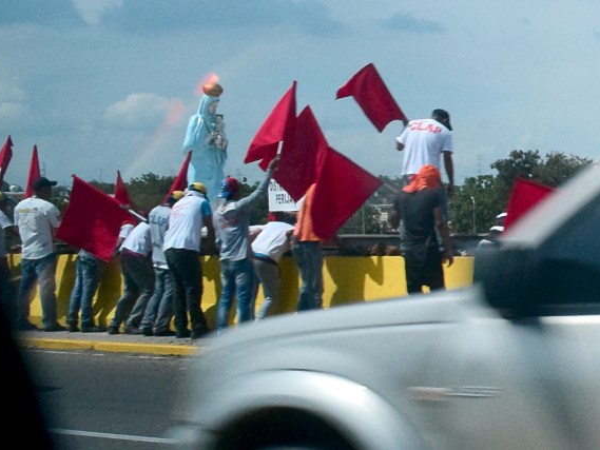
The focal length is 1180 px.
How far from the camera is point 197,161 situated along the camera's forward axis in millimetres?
16987

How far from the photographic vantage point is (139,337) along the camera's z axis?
13850 mm

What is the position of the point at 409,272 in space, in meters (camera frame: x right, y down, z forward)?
(1.08, 0.47, 11.57)

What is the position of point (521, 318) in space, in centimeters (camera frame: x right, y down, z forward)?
(69, 29, 369)

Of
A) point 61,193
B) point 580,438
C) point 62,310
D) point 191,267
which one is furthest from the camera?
point 61,193

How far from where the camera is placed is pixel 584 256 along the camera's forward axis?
12.1ft

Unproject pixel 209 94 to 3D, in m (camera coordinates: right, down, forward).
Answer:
(-1.26, -1.82, 16.38)

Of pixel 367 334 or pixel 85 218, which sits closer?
pixel 367 334

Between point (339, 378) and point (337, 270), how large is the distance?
912 centimetres

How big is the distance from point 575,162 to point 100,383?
6397mm

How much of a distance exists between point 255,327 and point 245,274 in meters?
8.29

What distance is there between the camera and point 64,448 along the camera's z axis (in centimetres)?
773

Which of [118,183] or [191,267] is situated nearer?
[191,267]

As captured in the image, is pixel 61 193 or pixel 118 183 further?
pixel 61 193

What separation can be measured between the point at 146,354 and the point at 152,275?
4.82ft

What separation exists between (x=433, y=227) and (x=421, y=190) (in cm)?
38

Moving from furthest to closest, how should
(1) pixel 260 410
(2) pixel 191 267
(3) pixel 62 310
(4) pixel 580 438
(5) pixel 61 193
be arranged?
(5) pixel 61 193 > (3) pixel 62 310 > (2) pixel 191 267 > (1) pixel 260 410 > (4) pixel 580 438

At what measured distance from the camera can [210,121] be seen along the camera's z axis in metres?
16.9

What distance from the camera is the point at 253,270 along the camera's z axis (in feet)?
42.4

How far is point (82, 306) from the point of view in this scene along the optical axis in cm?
1480

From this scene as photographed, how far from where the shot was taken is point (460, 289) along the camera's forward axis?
412cm

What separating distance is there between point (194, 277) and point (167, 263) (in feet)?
1.58

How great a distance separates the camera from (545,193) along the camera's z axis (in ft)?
39.3
